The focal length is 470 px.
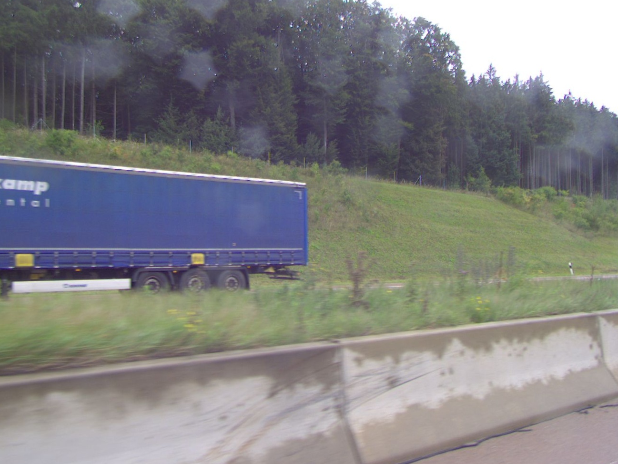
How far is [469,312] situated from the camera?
451cm

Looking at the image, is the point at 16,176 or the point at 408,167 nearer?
the point at 16,176

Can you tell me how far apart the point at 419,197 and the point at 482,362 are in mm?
55721

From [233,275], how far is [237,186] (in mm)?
2903

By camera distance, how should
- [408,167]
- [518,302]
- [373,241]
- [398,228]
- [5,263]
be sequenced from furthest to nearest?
1. [408,167]
2. [398,228]
3. [373,241]
4. [5,263]
5. [518,302]

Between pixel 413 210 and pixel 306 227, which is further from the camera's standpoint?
pixel 413 210

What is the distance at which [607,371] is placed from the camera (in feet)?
16.9

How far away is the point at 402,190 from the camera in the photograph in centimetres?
5949

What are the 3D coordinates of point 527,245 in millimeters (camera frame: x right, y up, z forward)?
(22575, -1415, 51260)

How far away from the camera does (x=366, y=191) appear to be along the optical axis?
178 feet

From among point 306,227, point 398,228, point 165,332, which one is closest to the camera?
point 165,332

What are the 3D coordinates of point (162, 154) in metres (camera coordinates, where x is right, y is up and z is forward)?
(-13.99, 7.07, 43.79)

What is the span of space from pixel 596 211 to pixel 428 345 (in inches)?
3386

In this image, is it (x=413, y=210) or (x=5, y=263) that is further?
(x=413, y=210)

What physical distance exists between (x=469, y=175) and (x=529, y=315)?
3184 inches

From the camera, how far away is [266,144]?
58357 mm

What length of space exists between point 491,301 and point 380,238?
35.8 m

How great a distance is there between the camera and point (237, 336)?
3045 mm

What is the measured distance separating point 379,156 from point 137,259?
195 ft

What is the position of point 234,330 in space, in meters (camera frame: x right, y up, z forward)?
(-0.50, -0.63, 3.06)

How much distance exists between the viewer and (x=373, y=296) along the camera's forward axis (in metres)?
5.09

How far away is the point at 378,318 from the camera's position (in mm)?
3774

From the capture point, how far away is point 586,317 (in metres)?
5.22
